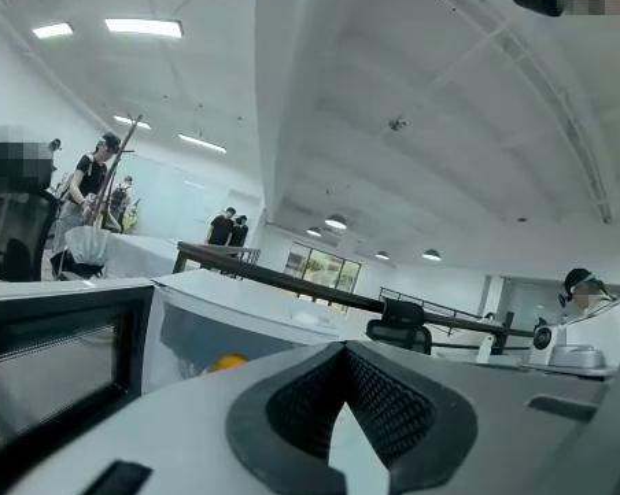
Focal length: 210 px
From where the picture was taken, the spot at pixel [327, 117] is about 309.0 centimeters away.
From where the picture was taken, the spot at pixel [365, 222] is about 574.9 centimeters away.
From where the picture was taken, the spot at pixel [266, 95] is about 135.6 centimeters away.
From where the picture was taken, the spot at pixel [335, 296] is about 115.5 centimeters away.
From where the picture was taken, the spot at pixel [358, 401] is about 9.1 centimeters away.
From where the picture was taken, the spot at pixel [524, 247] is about 359.5 centimeters away.
